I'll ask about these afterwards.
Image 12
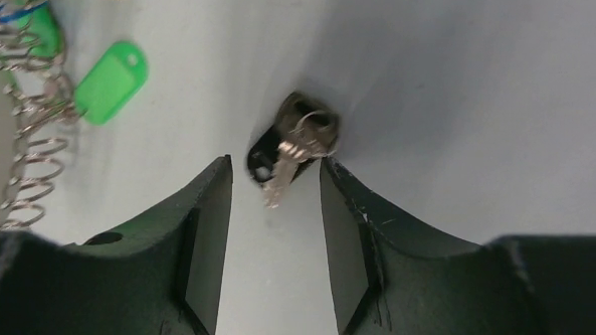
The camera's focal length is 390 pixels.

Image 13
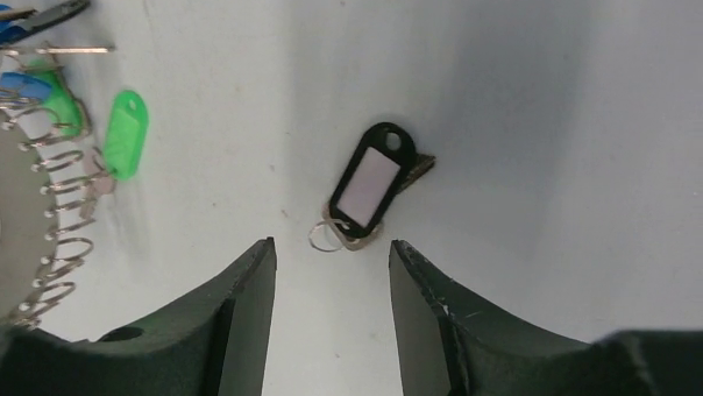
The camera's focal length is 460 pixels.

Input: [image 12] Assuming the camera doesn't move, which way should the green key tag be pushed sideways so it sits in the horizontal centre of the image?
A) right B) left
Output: A) right
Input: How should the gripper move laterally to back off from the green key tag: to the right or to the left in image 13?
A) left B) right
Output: B) right
